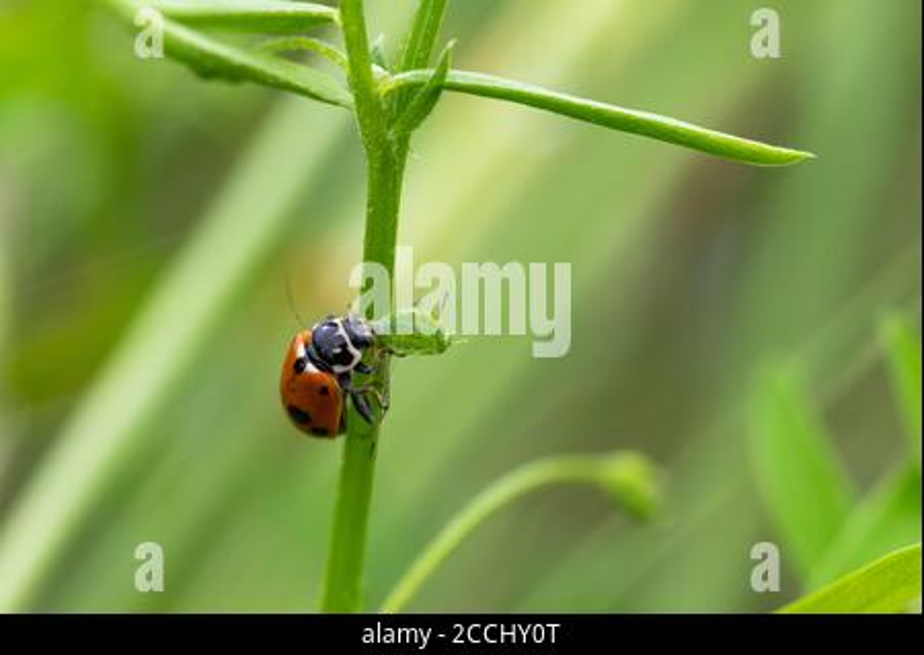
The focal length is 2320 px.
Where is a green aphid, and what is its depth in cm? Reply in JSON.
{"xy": [411, 333], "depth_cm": 8.2}
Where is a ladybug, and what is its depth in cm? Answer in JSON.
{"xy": [327, 376], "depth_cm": 10.1}
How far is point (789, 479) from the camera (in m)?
0.111
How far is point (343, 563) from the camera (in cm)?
8.2
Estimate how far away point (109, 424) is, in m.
0.142
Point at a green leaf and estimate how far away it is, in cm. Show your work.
Position in the image: (612, 116)
Opposite edges: (399, 74), (814, 157)
Apparent size = sqrt((814 - 399)^2 + (157 - 74)^2) = 423 px
Physical size: about 1.4 cm
Depth = focal length * physical size / apparent size = 2320 * 1.4 / 423 = 7.7 cm
